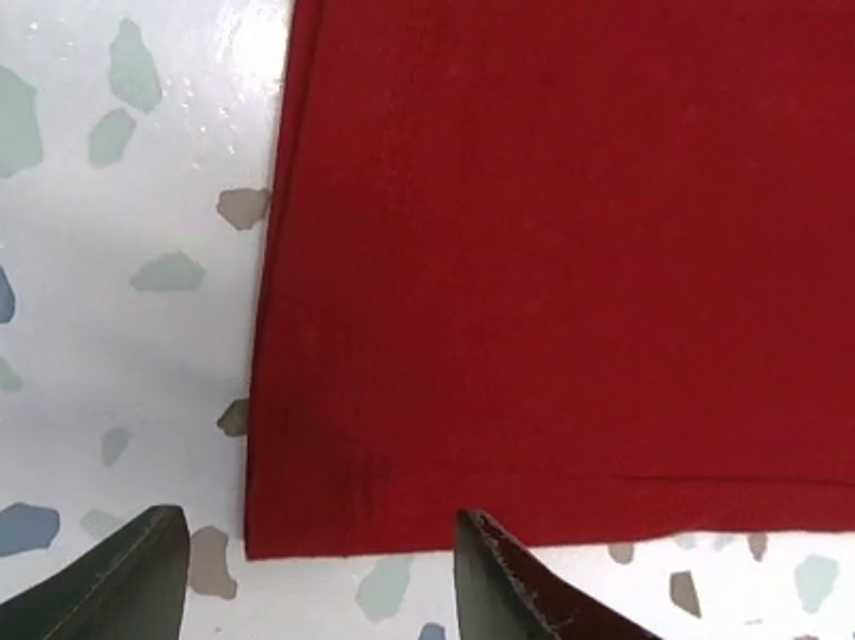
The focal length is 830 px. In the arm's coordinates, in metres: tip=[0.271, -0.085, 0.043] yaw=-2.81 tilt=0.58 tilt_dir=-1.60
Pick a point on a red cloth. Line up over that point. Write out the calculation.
Red cloth: at (651, 225)
Going straight down, the gripper lands at: (286, 454)
Error right in the image ≈ 0.083 m
Error up in the image ≈ 0.048 m
Image right, in the arm's axes = (cos(yaw), sin(yaw)) = (cos(-2.81), sin(-2.81)) = (-0.946, -0.326)
Image up, in the arm's axes = (-sin(yaw), cos(yaw)) = (0.326, -0.946)
Move = error right × image right + error up × image up = 0.083 × (-0.946, -0.326) + 0.048 × (0.326, -0.946) = (-0.063, -0.072) m
New position = tip + move = (0.271, -0.085) + (-0.063, -0.072) = (0.208, -0.157) m
Distance to move = √((-0.063)² + (-0.072)²) = 0.096 m
Lined up before the move (within 0.02 m)? 0.096 ≥ 0.02, so no
